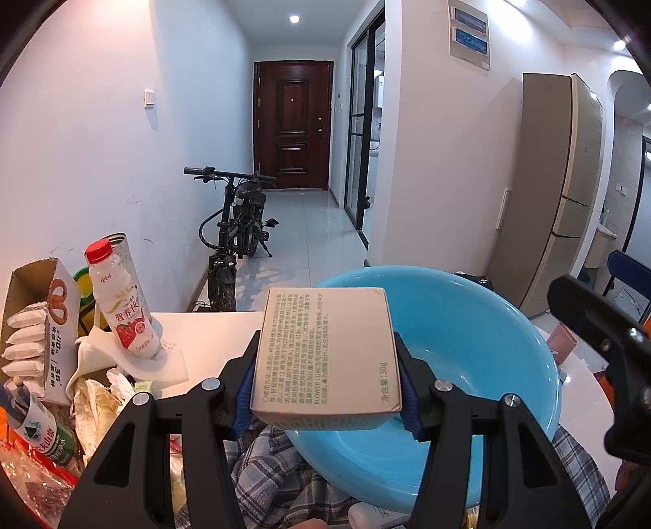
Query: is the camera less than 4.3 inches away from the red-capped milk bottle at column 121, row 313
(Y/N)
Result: N.
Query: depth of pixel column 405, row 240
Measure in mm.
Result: 1551 millimeters.
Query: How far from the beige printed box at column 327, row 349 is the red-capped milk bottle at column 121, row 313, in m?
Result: 0.316 meters.
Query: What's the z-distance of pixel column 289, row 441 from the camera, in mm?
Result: 208 millimeters.
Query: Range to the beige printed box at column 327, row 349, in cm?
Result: 9.2 centimeters.
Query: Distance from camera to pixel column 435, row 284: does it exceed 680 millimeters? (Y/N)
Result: N.
